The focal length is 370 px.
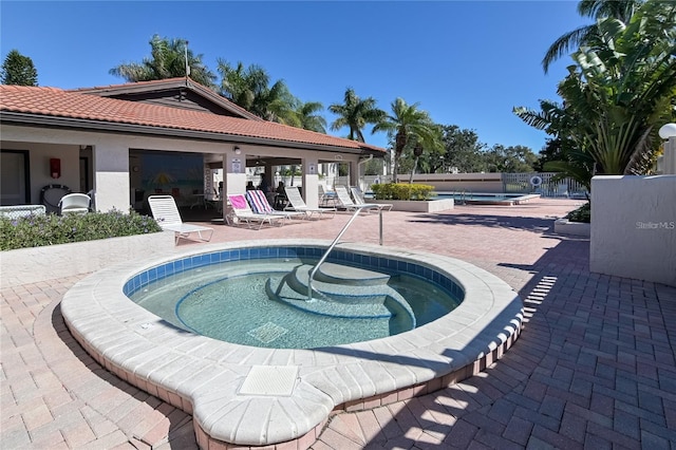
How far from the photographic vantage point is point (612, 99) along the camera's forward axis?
10.2m

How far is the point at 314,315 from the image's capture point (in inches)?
210

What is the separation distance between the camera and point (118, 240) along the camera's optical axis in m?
7.27

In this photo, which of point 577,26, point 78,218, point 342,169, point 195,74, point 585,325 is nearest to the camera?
point 585,325

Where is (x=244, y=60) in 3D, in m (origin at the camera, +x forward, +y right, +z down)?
(32.16, -8.12, -14.27)

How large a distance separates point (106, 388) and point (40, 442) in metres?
0.62

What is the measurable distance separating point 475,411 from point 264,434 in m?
1.49

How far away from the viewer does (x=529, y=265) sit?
7.00 meters

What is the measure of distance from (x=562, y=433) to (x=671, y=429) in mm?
758

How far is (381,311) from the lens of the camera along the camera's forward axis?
218 inches

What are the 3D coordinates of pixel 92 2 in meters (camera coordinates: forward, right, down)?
(15.07, -10.00, -9.05)

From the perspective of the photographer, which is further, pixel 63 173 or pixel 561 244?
pixel 63 173

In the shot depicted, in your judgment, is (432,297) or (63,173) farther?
(63,173)

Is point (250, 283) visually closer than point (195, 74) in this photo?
Yes

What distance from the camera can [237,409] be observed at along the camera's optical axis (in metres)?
2.35

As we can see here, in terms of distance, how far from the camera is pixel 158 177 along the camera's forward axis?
20297 millimetres

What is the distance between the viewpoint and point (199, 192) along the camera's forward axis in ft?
73.0

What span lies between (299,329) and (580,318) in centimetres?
342

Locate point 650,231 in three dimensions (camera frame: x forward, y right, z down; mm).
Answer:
(6023, 5079, 112)

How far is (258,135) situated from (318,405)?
499 inches

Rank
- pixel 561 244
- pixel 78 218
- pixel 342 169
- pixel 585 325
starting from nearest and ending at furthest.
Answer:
pixel 585 325, pixel 78 218, pixel 561 244, pixel 342 169

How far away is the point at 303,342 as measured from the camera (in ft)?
14.7

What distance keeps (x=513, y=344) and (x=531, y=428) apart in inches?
53.4
